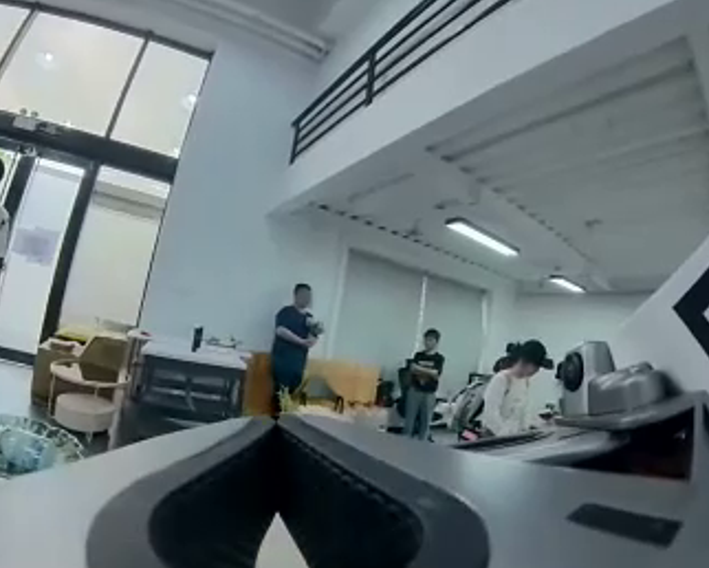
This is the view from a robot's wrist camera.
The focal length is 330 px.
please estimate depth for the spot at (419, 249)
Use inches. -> Roughly 209.7 inches from the viewpoint.
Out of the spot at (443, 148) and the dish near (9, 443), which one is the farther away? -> The spot at (443, 148), I'd say.
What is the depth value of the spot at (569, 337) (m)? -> Around 5.737 meters.
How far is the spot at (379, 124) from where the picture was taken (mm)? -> About 2301 millimeters.
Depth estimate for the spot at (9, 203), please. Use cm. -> 226.5 centimeters from the camera.
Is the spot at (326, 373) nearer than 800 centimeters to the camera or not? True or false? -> True
